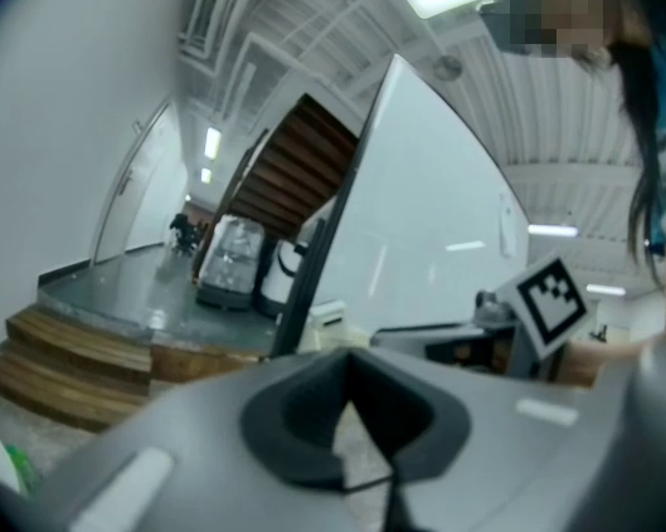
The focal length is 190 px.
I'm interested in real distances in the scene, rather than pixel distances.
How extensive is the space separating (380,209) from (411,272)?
0.163 metres

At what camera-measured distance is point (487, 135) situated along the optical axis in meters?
1.430

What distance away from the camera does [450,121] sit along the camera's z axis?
46.0 cm

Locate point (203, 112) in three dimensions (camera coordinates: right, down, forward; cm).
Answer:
(-204.5, -229.6, 209.8)

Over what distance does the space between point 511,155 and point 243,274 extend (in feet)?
11.993

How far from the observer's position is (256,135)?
2.522m

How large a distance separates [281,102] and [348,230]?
8.024 ft

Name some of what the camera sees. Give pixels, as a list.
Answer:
- white wall [54,120]

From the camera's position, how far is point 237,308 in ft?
7.509

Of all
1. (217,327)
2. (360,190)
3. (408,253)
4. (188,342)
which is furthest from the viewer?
(217,327)

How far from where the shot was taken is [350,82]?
1.402 meters

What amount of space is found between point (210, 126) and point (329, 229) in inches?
144.94

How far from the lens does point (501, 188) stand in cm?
62.9

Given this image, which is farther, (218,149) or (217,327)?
(218,149)

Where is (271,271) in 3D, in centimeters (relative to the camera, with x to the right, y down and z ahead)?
(-81.5, 7.1, 246.9)

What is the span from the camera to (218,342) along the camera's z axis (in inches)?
56.87

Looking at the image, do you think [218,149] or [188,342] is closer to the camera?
[188,342]

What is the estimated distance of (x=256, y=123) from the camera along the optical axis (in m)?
2.250
